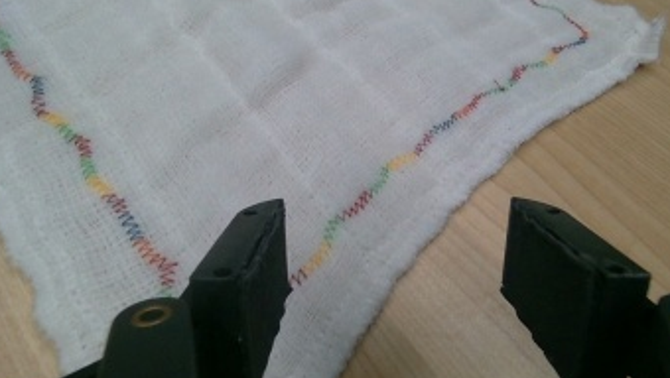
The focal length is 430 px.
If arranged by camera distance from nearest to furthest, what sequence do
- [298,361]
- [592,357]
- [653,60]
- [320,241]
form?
[592,357], [298,361], [320,241], [653,60]

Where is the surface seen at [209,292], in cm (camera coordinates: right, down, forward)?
(-1.9, 1.6, 6.7)

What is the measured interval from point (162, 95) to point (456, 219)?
0.12 metres

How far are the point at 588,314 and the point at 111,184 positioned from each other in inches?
5.77

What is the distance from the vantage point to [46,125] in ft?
0.53

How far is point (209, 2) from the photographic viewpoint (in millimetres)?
203

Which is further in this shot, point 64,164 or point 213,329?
point 64,164

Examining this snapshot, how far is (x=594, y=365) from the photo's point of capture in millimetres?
67

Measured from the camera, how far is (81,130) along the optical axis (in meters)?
0.16

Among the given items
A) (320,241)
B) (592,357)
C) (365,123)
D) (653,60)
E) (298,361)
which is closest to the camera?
(592,357)

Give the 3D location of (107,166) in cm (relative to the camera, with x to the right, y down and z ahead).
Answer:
(-7.9, -0.8, 15.5)

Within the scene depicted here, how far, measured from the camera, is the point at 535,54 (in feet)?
0.67

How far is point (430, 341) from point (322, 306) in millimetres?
36

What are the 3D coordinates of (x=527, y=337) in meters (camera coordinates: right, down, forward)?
(0.063, 0.048, 0.134)

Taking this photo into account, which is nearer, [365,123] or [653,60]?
[365,123]

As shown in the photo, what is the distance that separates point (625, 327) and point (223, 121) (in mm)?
144

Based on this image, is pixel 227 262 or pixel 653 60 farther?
pixel 653 60

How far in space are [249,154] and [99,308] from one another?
0.227 feet

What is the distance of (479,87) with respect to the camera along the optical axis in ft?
0.62

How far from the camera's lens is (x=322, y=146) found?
16.6 centimetres

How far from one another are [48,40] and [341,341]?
0.556 ft

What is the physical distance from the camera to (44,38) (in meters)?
0.18

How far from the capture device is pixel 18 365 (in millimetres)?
121
